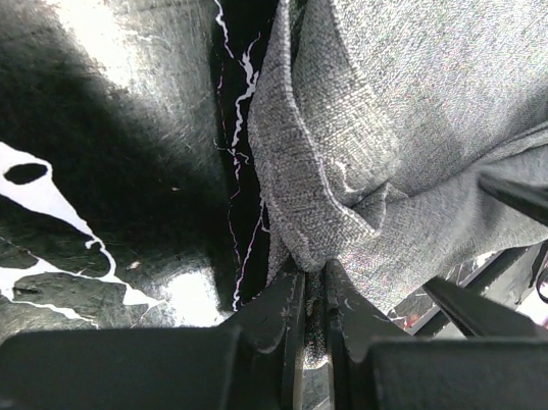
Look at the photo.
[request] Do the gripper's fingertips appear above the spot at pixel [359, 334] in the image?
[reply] Yes.
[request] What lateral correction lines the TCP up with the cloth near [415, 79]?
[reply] Estimate: 3.8 centimeters to the right.
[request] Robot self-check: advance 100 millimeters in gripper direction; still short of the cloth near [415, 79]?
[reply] No
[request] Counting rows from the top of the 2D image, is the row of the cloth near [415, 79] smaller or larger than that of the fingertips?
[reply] The row number is smaller for the cloth near [415, 79].
